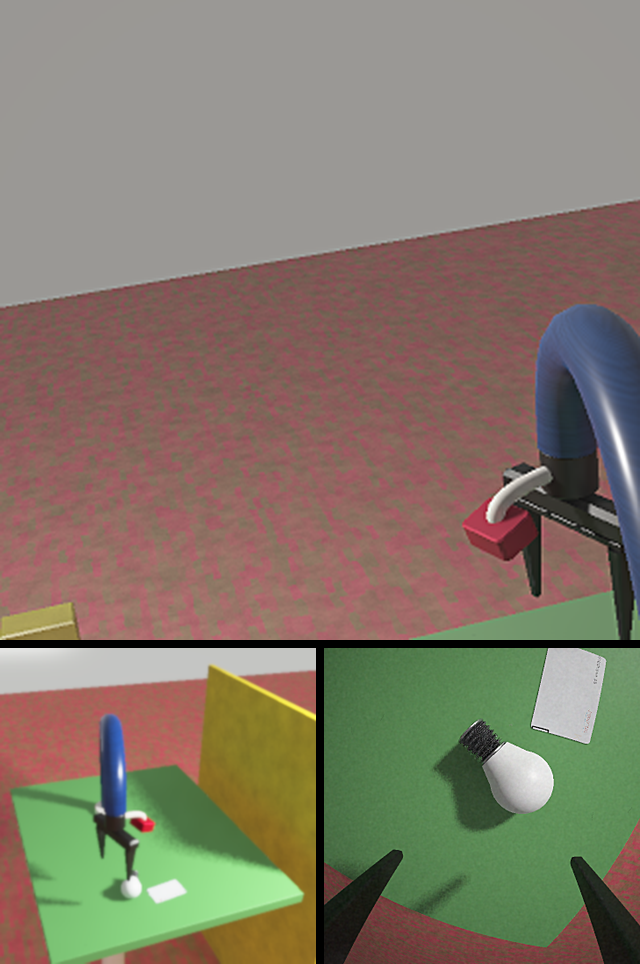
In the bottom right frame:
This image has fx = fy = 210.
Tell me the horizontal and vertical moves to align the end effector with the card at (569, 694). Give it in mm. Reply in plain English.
You'd go 66 mm to the right and 105 mm up.
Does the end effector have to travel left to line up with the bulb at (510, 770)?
no
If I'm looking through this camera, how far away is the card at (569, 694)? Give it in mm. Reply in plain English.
Roughly 153 mm from the viewpoint.
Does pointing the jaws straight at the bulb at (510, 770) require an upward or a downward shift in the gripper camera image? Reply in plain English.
Up, in its own frame.
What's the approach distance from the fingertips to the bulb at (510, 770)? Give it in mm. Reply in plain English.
About 41 mm along the axis.
